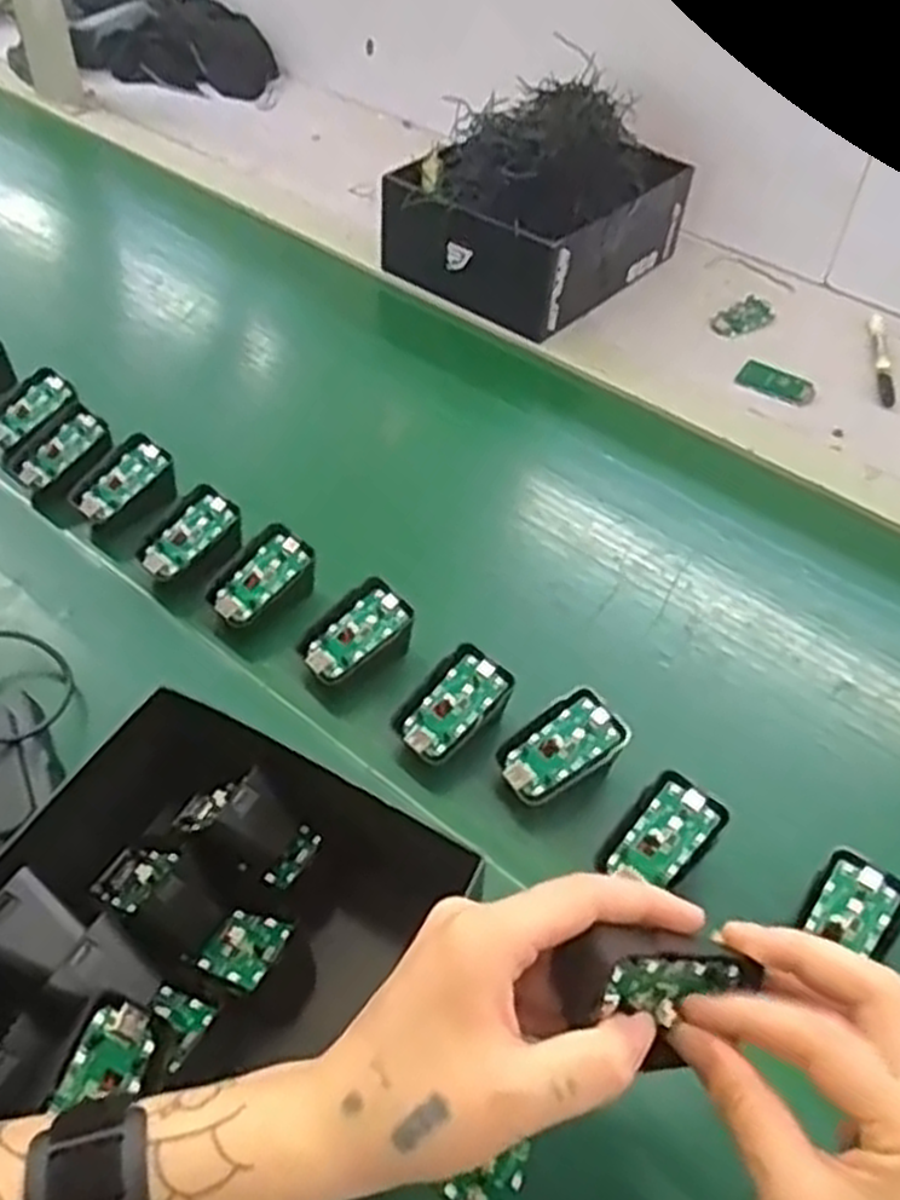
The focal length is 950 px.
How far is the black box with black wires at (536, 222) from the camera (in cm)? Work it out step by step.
Edges: (384, 271), (629, 103)
Physical size across the view ≈ 27.2 cm
Apparent size = √((629 − 384)² + (271 − 103)²) = 297 px
Distance = focal length × physical size ÷ apparent size = 950 × 27.2 ÷ 297 = 87.0 cm
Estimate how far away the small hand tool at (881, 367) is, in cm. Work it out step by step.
Edges: (875, 314), (888, 409)
Physical size across the view ≈ 8.5 cm
Apparent size = √((888 − 875)² + (409 − 314)²) = 96 px
Distance = focal length × physical size ÷ apparent size = 950 × 8.5 ÷ 96 = 84.1 cm
